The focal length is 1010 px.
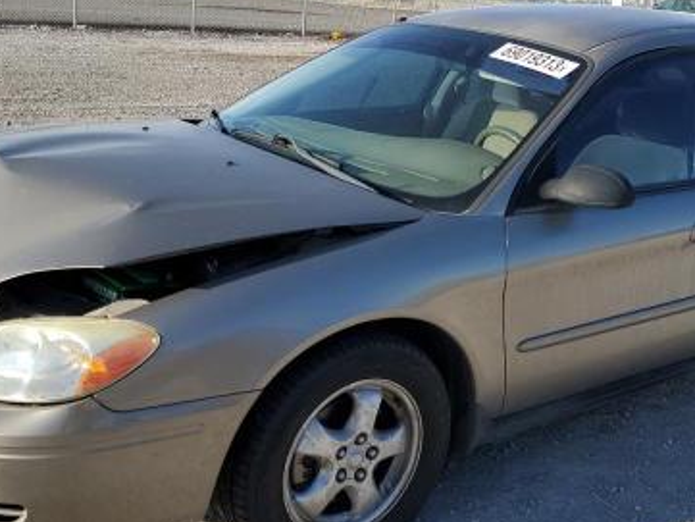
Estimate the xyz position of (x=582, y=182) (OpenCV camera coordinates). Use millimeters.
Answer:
(737, -248, 3134)

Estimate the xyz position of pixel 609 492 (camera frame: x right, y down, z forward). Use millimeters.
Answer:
(915, 808, 3485)

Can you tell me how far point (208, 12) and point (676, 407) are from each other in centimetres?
2602

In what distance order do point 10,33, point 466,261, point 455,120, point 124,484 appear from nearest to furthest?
point 124,484
point 466,261
point 455,120
point 10,33

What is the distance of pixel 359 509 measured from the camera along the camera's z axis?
9.87 feet

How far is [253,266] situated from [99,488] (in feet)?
2.24

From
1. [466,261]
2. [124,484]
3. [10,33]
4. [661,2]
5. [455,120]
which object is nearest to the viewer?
[124,484]

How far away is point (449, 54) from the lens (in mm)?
3843

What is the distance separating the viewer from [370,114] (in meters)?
3.80

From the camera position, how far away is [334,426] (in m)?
2.93

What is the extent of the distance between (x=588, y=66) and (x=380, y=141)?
780mm

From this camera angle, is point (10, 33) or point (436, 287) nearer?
point (436, 287)

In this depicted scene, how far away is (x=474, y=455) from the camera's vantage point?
12.1ft

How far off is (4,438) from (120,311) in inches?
15.7

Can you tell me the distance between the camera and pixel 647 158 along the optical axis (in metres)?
3.60

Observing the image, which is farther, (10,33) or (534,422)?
(10,33)

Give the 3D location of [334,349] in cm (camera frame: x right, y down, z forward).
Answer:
(-4, 24, 279)

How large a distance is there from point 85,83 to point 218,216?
9810 mm

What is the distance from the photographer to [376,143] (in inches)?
141

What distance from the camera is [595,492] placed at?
3.48m

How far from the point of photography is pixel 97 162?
314 cm

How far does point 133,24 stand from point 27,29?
116 inches

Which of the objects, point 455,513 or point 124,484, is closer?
point 124,484
